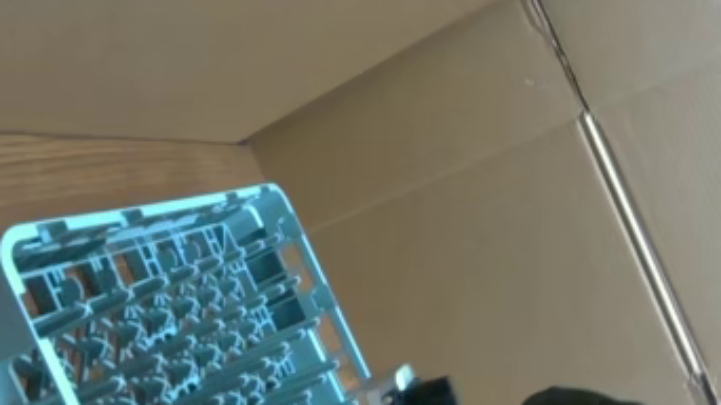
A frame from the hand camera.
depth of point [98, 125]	0.66 metres
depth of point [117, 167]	0.71 metres
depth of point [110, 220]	0.48 metres
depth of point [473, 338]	1.03 metres
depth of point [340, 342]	0.81 metres
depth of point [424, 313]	1.05 metres
